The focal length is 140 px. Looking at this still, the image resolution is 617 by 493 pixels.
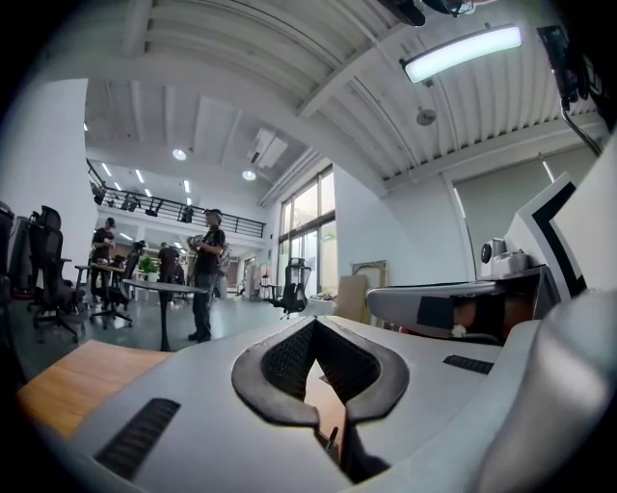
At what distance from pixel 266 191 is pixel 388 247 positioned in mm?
6264

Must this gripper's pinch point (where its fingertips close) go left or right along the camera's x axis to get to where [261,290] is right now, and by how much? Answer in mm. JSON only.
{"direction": "left", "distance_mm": 1739}

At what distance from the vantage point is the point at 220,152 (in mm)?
4527

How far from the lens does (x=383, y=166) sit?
2.066 m

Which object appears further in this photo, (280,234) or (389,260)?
(280,234)

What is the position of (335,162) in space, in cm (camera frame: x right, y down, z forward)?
(32.0, -110.8, 177.7)

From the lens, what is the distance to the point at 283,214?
20.207 feet

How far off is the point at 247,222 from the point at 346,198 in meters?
4.641

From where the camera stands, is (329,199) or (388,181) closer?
(388,181)

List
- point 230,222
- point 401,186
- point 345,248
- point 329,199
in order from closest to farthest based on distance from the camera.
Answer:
point 401,186 → point 345,248 → point 329,199 → point 230,222

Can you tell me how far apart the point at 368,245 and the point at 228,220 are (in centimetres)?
555.2

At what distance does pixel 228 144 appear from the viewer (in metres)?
4.191

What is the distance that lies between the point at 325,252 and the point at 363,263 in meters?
1.468

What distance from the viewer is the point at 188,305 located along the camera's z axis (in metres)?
2.896

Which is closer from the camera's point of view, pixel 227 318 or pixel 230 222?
pixel 227 318

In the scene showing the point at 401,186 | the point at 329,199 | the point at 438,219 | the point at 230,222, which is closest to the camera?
the point at 438,219

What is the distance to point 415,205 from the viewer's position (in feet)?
6.750

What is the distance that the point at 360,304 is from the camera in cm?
224.4

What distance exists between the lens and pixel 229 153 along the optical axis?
461.7cm

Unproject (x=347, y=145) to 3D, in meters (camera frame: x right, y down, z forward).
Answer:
(0.488, -1.330, 1.699)

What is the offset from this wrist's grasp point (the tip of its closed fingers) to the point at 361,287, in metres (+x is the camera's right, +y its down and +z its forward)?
(0.853, 0.678, 2.274)

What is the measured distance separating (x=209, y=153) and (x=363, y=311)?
710.8 centimetres

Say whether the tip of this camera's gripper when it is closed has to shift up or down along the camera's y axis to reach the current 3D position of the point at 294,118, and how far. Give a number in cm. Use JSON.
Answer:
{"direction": "up", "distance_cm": 134.9}

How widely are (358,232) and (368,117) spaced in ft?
6.564

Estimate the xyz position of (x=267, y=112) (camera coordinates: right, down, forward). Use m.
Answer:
(-0.422, -1.296, 1.092)

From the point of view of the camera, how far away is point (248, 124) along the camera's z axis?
3669 millimetres

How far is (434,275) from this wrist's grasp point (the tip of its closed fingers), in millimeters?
2419
